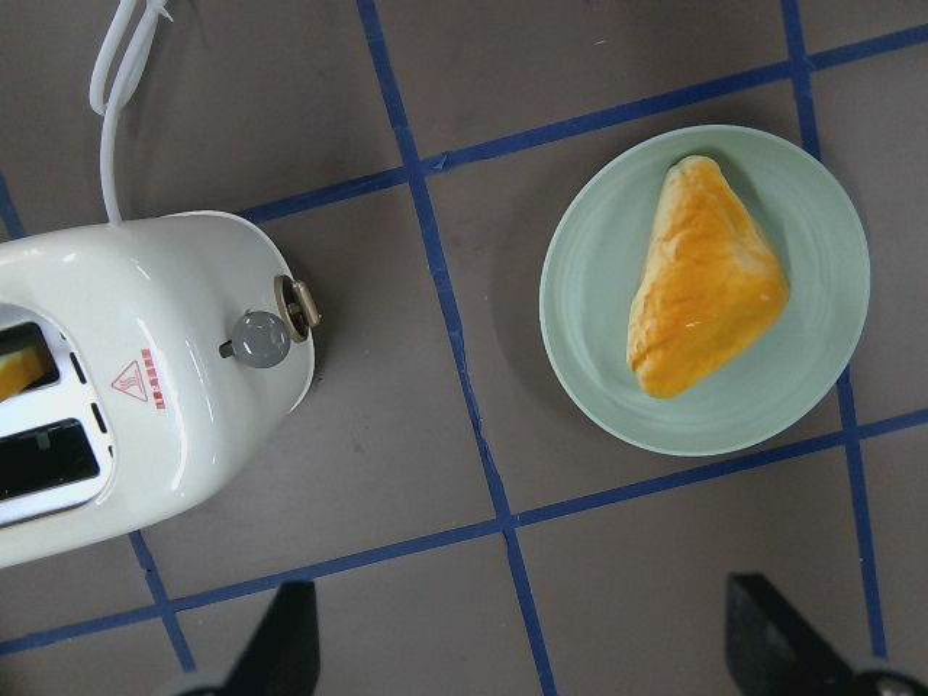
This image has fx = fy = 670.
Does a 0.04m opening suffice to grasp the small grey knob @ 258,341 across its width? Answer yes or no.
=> yes
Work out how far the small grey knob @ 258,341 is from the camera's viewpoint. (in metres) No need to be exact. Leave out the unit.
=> 0.28
